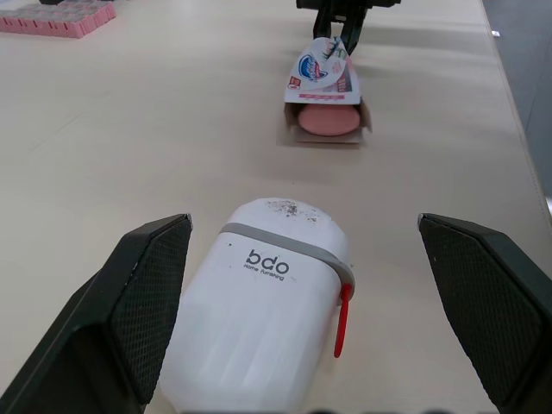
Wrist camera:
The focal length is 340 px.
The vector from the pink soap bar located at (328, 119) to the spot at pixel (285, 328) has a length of 7.3 inches.
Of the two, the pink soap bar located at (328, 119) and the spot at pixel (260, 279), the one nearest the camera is the spot at pixel (260, 279).
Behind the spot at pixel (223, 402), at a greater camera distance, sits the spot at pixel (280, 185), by 5.0 inches.
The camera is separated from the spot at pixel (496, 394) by 2.7 inches.
